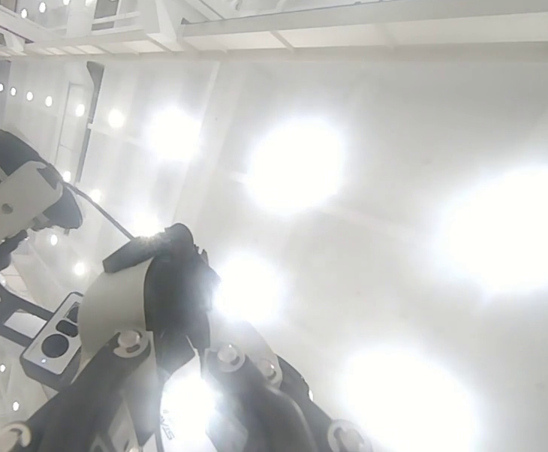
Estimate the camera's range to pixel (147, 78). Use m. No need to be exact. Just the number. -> 4.59
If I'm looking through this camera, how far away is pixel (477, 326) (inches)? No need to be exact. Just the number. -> 93
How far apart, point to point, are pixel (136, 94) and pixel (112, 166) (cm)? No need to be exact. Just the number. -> 111
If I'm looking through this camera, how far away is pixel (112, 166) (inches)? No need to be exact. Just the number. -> 198
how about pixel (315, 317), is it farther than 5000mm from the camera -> no
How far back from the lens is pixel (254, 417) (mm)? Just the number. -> 79
